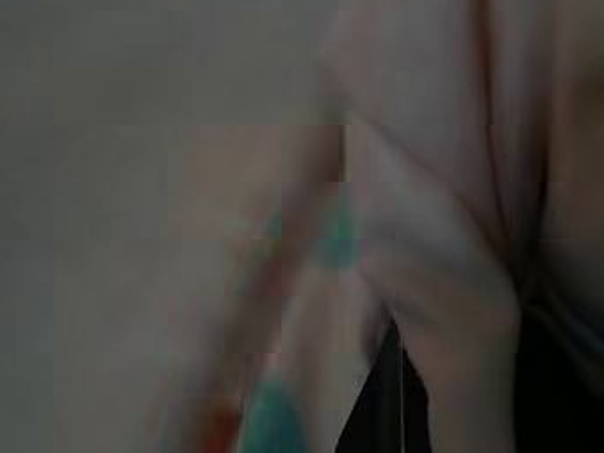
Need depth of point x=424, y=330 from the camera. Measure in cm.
7.3 cm
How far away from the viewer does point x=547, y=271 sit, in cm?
7.6 cm
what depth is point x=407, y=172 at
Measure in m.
0.077 m
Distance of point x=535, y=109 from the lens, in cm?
7.3 cm
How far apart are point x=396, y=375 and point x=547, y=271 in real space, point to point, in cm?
2.0 cm
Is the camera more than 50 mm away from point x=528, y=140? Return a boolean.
true
